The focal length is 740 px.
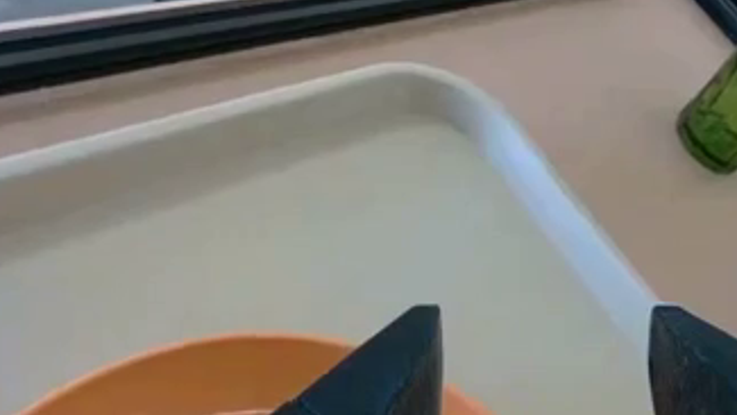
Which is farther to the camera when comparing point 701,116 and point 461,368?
point 701,116

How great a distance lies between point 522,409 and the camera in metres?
0.357

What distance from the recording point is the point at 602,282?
1.362 ft

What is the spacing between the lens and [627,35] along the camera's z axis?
0.601 metres

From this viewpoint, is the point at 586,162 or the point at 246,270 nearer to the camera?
the point at 246,270

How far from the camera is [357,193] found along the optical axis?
40.1 cm

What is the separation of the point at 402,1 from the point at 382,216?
0.178 m

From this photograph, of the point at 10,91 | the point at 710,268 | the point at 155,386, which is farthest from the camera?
the point at 710,268

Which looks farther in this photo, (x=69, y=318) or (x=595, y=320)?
(x=595, y=320)

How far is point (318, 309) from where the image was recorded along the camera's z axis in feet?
1.160

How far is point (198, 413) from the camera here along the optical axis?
28.9 centimetres

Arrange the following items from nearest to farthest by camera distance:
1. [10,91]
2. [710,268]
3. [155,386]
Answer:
[155,386] < [10,91] < [710,268]

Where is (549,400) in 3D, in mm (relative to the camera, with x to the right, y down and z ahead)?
(93, 99, 366)

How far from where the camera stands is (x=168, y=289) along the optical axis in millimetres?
338

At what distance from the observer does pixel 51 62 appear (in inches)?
14.69

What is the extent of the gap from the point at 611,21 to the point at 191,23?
1.181 feet

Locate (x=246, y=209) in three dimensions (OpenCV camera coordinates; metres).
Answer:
(-0.058, 0.001, 0.373)

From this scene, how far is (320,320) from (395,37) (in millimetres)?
221

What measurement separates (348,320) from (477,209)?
0.370 ft

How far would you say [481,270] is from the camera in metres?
0.399

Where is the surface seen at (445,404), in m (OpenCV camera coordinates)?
(0.034, 0.085, 0.314)

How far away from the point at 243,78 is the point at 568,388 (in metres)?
0.246

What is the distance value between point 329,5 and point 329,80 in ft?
0.242
